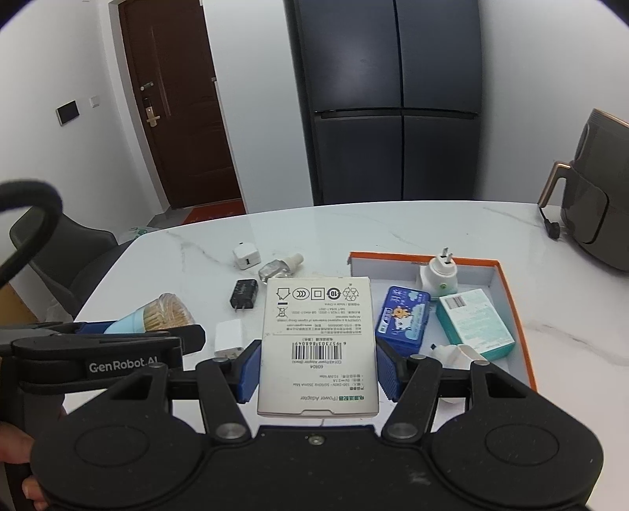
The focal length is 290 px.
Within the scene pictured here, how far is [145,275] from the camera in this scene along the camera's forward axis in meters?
0.538

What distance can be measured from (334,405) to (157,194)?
2644 millimetres

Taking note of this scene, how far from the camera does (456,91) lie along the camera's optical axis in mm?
1032

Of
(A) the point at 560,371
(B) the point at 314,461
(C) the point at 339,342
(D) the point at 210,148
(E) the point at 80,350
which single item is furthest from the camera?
(D) the point at 210,148

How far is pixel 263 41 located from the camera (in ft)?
2.981

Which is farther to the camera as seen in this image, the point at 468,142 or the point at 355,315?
the point at 468,142

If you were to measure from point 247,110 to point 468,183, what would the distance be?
113.2 cm

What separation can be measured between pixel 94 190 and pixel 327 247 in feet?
6.311

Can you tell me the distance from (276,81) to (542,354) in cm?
127.9

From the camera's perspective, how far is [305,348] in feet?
0.424

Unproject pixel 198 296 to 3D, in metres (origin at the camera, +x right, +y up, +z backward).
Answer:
(-0.198, -0.032, -0.468)

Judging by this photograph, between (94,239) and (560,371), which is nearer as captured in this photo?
(560,371)

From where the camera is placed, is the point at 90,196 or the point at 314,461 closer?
the point at 314,461

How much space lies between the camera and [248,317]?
1.376 ft

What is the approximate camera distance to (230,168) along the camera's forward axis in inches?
86.14

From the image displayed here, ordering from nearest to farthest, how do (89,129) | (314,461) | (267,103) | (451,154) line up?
1. (314,461)
2. (267,103)
3. (451,154)
4. (89,129)

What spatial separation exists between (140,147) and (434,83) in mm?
2161

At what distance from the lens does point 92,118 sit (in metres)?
1.393

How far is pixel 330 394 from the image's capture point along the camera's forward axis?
118mm

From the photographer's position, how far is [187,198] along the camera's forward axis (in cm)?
238.4

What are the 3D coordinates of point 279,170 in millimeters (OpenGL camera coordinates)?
(-174, 499, -1312)

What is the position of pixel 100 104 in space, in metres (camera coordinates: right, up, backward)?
(-1.585, 1.271, -1.436)

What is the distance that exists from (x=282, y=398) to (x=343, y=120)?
1294mm
